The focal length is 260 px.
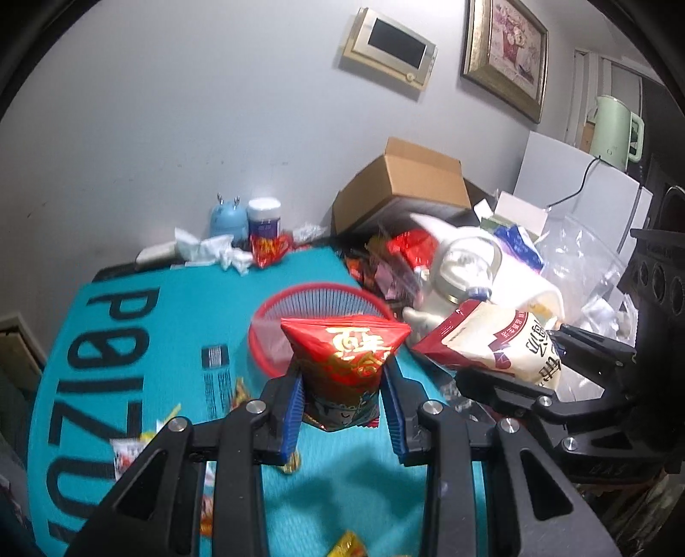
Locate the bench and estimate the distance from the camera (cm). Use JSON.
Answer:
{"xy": [180, 300], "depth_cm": 38.7}

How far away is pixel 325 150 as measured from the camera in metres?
0.538

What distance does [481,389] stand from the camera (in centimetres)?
11.0

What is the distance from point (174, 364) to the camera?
0.290 metres

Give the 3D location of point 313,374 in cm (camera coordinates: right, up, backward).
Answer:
(-1.1, -3.2, -9.7)

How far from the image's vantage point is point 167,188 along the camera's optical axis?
1.430ft

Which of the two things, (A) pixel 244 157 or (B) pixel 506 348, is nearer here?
(B) pixel 506 348

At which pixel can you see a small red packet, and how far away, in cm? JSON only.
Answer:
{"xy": [347, 351], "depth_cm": 9.3}

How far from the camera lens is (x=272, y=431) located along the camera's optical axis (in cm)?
7.1

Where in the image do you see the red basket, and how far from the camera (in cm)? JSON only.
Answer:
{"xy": [274, 356], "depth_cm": 26.8}

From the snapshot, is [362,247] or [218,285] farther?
[362,247]

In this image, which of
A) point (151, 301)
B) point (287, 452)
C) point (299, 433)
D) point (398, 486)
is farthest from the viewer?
point (151, 301)

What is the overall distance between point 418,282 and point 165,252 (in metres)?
0.502

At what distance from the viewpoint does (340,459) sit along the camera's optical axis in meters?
0.235

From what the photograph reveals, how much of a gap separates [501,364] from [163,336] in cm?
40.3

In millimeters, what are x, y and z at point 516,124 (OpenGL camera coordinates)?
(669, 630, -687)

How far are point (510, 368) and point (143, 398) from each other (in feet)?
1.202

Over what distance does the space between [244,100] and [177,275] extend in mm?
373

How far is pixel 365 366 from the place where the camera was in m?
0.094

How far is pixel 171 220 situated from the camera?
477mm
